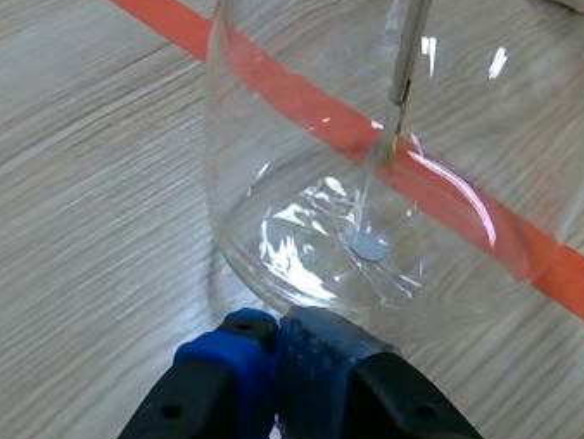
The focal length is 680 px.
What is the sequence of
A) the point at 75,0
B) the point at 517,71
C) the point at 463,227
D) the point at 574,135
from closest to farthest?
the point at 463,227 < the point at 574,135 < the point at 517,71 < the point at 75,0

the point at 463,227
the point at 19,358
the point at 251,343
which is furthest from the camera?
the point at 463,227

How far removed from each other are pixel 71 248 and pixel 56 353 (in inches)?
1.44

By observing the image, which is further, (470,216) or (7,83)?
(7,83)

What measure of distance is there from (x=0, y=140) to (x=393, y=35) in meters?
0.149

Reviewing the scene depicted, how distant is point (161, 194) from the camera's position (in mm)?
213

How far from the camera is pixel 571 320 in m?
0.186

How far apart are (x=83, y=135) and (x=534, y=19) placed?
0.178 meters

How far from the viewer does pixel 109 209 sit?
0.681 feet

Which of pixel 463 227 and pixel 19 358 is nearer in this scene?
pixel 19 358

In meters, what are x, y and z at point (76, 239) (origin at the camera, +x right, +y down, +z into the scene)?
(-0.064, 0.006, 0.199)

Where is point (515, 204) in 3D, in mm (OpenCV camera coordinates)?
(66, -4, 213)

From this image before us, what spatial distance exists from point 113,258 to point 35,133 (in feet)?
0.213

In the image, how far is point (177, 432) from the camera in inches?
3.28

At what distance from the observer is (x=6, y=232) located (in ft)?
0.656

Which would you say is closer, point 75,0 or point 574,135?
point 574,135

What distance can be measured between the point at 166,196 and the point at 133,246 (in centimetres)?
2.2

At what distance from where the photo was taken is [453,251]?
19.6cm

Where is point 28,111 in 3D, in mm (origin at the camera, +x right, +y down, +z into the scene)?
(-93, -38, 238)

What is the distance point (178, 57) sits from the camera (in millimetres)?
262

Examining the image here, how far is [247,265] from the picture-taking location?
0.616 feet

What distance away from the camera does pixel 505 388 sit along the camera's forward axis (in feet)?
0.560

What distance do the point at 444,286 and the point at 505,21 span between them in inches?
5.47
